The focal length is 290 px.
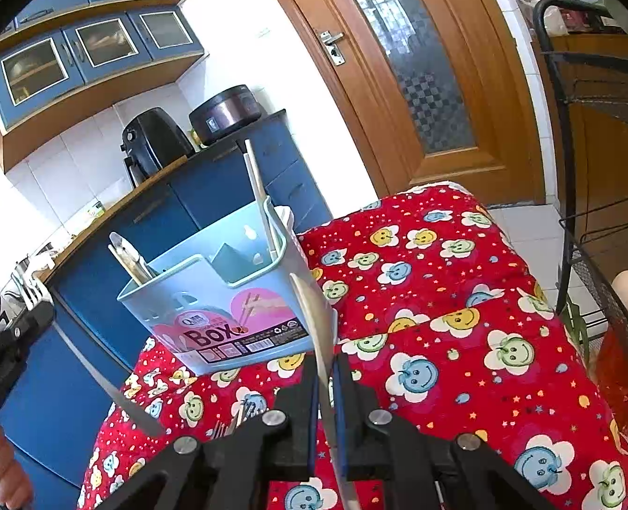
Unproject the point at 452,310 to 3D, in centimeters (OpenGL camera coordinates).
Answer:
(11.7, -4.5, -22.0)

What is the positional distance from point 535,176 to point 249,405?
1429 mm

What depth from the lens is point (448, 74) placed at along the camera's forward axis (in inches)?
37.25

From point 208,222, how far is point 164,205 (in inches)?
6.85

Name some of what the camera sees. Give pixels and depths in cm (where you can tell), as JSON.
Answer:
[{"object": "box label", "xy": [228, 333], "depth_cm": 24.7}, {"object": "black wire rack", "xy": [613, 225]}, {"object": "pale spoon", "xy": [310, 305], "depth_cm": 12.8}]

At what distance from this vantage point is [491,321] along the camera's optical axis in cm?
18.0

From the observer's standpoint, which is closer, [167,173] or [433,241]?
[433,241]

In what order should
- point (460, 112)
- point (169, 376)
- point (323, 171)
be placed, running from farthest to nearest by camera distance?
1. point (323, 171)
2. point (460, 112)
3. point (169, 376)

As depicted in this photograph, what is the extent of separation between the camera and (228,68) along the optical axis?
124.5 centimetres

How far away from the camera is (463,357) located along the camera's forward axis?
0.564 ft

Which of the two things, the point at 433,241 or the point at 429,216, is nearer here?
the point at 433,241

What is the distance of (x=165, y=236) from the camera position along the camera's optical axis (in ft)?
2.491

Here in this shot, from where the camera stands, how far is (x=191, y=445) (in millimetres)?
59

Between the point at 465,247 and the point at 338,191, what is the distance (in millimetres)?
1295

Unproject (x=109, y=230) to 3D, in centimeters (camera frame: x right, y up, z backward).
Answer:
(-52.7, 8.0, -60.8)

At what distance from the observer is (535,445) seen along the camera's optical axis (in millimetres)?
97

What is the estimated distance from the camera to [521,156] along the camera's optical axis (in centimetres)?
99.5

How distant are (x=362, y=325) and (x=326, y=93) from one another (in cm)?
125.4
